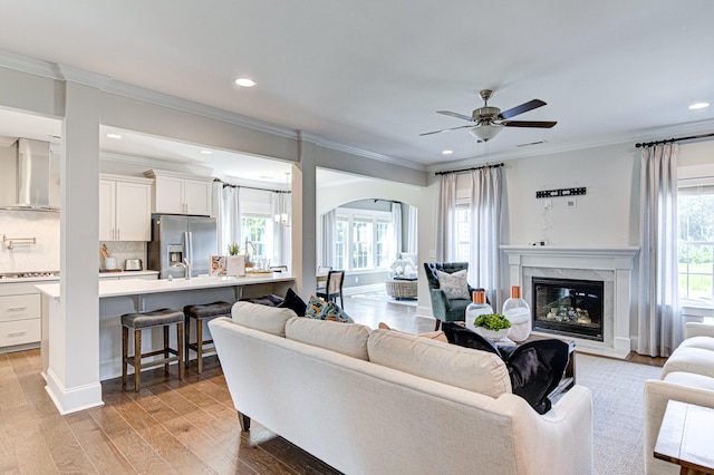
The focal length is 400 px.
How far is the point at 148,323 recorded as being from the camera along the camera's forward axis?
142 inches

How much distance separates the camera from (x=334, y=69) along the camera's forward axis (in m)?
3.13

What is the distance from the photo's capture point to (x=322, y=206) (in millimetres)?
9594

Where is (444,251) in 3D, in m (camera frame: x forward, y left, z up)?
(6.81, -1.51, -0.24)

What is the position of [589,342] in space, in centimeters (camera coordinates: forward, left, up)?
(511, -301, -136)

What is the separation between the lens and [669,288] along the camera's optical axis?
15.2ft

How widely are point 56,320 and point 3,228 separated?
2949mm

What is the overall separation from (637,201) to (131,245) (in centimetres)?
729

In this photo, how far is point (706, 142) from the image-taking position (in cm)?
451

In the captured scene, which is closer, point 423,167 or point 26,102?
point 26,102

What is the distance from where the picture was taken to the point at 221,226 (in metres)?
7.75

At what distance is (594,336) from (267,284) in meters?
4.30

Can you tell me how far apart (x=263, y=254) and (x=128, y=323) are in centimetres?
513

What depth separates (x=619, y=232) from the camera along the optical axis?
5117 millimetres

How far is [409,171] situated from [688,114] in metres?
3.73

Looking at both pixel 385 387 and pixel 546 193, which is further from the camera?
pixel 546 193

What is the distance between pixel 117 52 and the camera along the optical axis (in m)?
2.82

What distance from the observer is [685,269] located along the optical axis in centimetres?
466

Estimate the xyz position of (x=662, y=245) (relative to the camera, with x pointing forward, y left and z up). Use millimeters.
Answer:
(4645, -3583, -98)

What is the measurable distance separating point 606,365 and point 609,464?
237 cm

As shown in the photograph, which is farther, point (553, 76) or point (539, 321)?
point (539, 321)

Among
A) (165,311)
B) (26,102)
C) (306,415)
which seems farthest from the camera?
(165,311)

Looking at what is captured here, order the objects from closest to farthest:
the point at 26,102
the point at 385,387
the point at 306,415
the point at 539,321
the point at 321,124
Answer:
1. the point at 385,387
2. the point at 306,415
3. the point at 26,102
4. the point at 321,124
5. the point at 539,321
